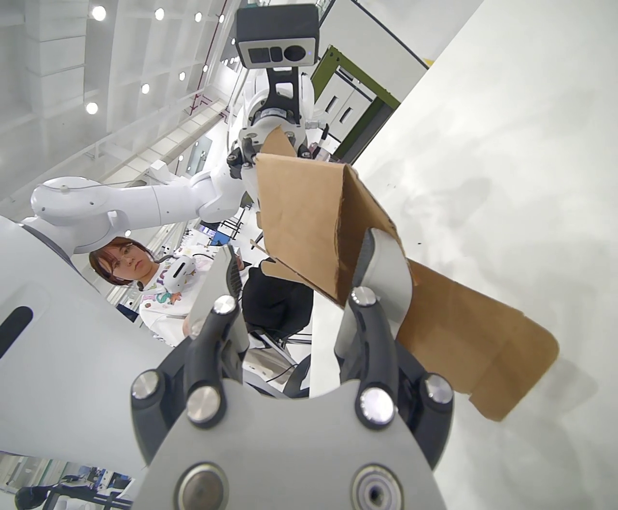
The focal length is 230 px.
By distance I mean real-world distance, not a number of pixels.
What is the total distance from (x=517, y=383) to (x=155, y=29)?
5.97 meters

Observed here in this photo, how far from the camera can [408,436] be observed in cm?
5.3

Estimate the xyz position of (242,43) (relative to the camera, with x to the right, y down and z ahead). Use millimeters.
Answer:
(-51, -154, 170)

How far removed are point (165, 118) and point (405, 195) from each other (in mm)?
6026

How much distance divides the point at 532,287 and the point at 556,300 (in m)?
0.02

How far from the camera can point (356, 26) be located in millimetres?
1086

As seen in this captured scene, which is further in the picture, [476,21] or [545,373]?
[476,21]

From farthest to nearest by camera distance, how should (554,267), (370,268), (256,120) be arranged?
1. (256,120)
2. (554,267)
3. (370,268)

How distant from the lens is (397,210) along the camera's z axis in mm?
351

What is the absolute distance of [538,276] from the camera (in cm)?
16.5

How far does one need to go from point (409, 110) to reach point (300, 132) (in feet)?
0.96

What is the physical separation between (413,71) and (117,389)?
158.8 cm

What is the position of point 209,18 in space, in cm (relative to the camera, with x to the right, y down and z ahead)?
(-205.9, -467.3, 445.5)

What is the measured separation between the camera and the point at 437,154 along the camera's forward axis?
1.040ft

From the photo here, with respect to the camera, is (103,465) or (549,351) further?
(103,465)

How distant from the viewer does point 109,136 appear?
3.93 metres

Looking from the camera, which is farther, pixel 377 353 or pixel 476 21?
pixel 476 21

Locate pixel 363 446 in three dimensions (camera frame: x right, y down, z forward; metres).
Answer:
(0.013, 0.048, 0.051)

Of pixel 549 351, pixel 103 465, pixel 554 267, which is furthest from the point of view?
pixel 103 465

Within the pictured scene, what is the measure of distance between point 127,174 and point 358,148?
4.86m

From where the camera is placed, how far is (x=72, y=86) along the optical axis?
3.16m

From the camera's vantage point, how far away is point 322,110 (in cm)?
134.2

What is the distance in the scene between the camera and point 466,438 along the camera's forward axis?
160 millimetres
